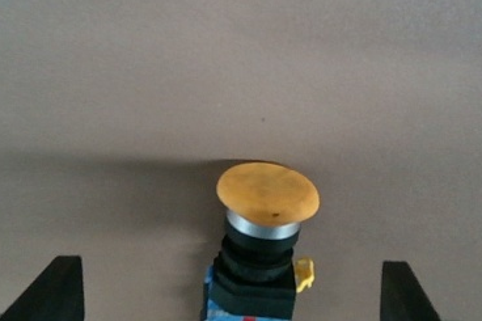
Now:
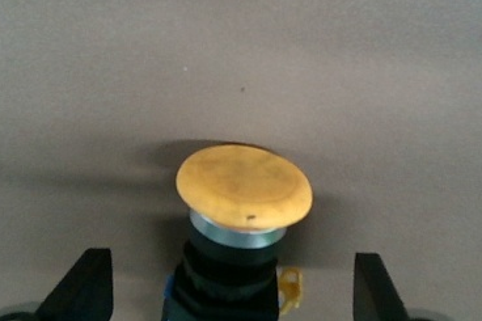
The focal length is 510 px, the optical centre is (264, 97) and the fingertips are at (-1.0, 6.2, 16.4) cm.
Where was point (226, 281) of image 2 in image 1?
[256, 266]
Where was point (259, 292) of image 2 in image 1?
[282, 274]
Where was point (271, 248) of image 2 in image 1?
[292, 238]
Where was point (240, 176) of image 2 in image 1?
[265, 185]
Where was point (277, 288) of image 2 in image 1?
[293, 272]
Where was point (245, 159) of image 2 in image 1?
[267, 172]
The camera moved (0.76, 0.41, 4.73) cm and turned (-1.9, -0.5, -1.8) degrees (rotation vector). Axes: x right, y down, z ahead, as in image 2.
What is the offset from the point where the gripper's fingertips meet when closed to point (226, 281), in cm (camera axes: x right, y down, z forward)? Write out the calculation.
Match in image 1: (256, 266)
Lens distortion: small
Without the rotation = (256, 266) rotated by (1.9, 0.5, 1.8) degrees = (256, 247)
Shift in y = 247 - 281 = -34 px
Pixels from centre = 247 - 97 = 150 px
Depth = (focal length * move down - pixels from centre * move ahead) / shift = (510 * 0.41 - 150 * 4.73) / (-34) = (209.1 - 709.5) / (-34) = -500.4 / (-34) = 14.7 cm
Right of the camera = (x - centre x) * depth / focal length = (226 - 264) * 14.7 / 510 = -1.1 cm
Down from the camera = (y - centre y) * depth / focal length = (281 - 97) * 14.7 / 510 = 5.3 cm
From the fingertips = (right, down, depth) - fingertips = (-1.1, 5.3, 14.7) - (-1.0, 6.2, 16.4) = (-0.1, -0.9, -1.7) cm
Between the fingers? maybe
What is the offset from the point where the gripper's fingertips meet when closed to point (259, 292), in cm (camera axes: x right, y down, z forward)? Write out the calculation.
Match in image 1: (282, 274)
Lens distortion: small
Without the rotation = (282, 274) rotated by (1.9, 0.5, 1.8) degrees = (281, 256)
Shift in y = 256 - 292 = -36 px
Pixels from centre = 256 - 97 = 159 px
Depth = (focal length * move down - pixels from centre * move ahead) / shift = (510 * 0.41 - 159 * 4.73) / (-36) = (209.1 - 752.07) / (-36) = -542.97 / (-36) = 15.1 cm
Right of the camera = (x - centre x) * depth / focal length = (259 - 264) * 15.1 / 510 = -0.1 cm
Down from the camera = (y - centre y) * depth / focal length = (292 - 97) * 15.1 / 510 = 5.8 cm
From the fingertips = (right, down, depth) - fingertips = (-0.1, 5.8, 15.1) - (-1.0, 6.2, 16.4) = (0.9, -0.4, -1.3) cm
Between the fingers? yes
